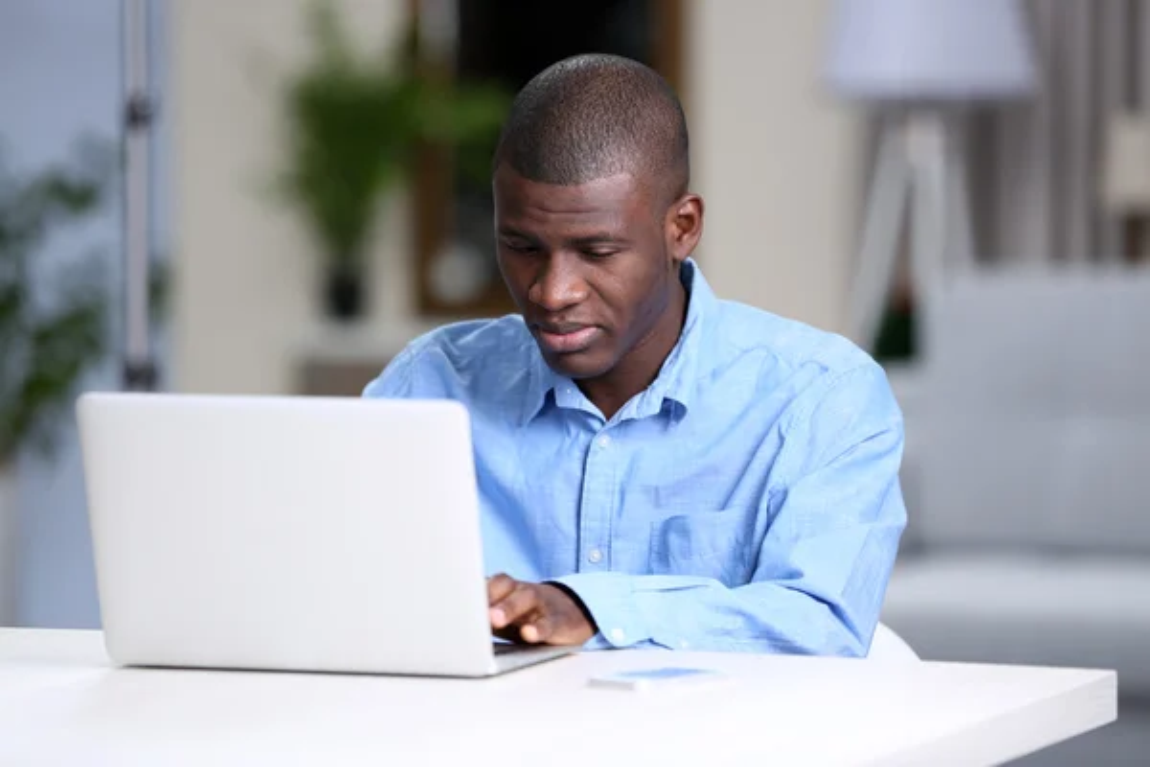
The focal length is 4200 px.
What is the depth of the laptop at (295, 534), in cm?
272.7
